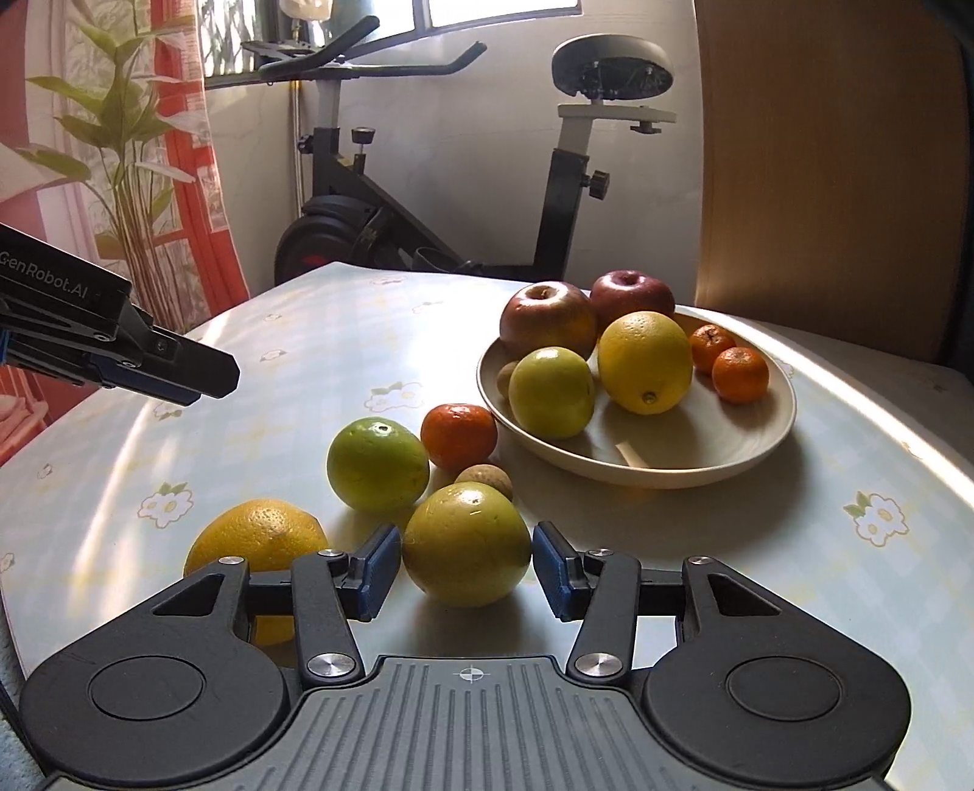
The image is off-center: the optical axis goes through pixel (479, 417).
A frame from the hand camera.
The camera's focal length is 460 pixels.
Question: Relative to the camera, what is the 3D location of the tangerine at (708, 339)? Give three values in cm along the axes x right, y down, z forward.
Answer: (16.2, -6.0, 27.2)

